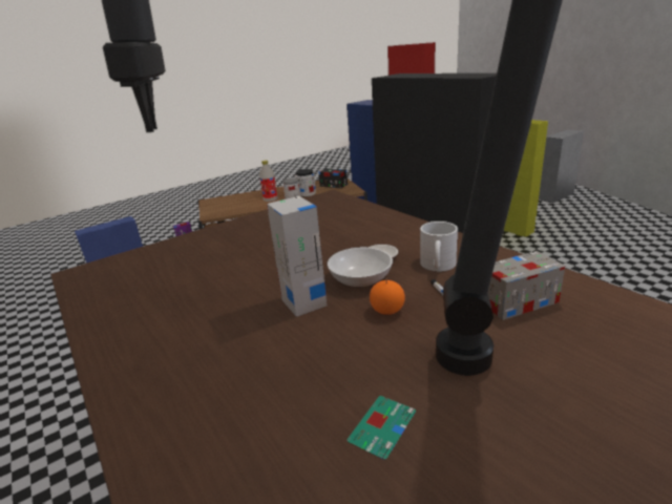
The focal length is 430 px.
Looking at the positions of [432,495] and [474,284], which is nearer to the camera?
[432,495]

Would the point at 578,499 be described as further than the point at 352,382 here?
No

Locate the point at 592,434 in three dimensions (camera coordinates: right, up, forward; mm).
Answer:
(302, -214, 508)

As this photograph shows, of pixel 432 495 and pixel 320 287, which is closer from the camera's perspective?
pixel 432 495

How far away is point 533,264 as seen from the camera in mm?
734

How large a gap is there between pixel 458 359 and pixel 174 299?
567 mm

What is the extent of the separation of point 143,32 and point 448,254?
641mm

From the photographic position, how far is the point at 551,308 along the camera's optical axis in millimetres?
740

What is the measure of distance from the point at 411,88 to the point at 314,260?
146.5 centimetres

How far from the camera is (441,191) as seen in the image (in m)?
2.001

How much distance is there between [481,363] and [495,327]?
126 mm

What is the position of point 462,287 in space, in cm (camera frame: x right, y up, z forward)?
(16.7, -4.6, 57.0)

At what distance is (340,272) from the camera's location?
89.6cm

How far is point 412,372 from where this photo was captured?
626mm

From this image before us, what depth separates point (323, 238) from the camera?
1.086 metres

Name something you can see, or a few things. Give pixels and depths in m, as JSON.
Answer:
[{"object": "box", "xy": [525, 285], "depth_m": 0.706}, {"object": "card", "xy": [381, 426], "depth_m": 0.541}, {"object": "bowl", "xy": [360, 266], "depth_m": 0.918}]

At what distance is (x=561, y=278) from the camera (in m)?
0.731

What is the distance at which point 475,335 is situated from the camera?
598 mm
